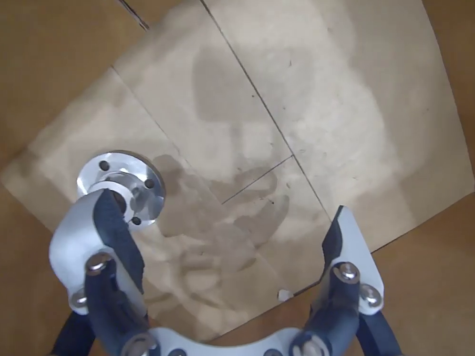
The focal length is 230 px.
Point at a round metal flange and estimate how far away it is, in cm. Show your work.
Pixel: (135, 183)
Edge pixels: (87, 162), (161, 210)
Size in pixels = √((161 - 87)² + (210 - 162)²) = 88 px
Physical size ≈ 5.4 cm
Depth = focal length × physical size / size in pixels = 230 × 5.4 / 88 = 14.1 cm
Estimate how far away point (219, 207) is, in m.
0.168
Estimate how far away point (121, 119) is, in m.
0.140
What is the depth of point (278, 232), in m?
0.180
